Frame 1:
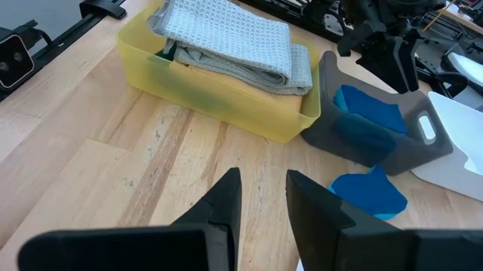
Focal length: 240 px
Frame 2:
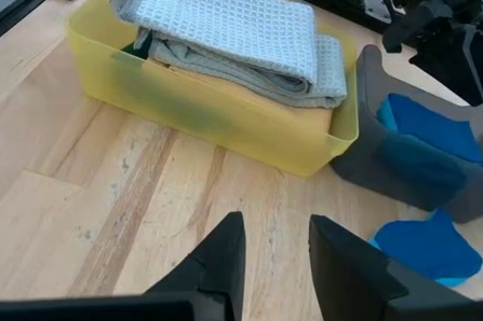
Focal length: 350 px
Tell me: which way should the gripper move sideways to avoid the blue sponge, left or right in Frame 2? left
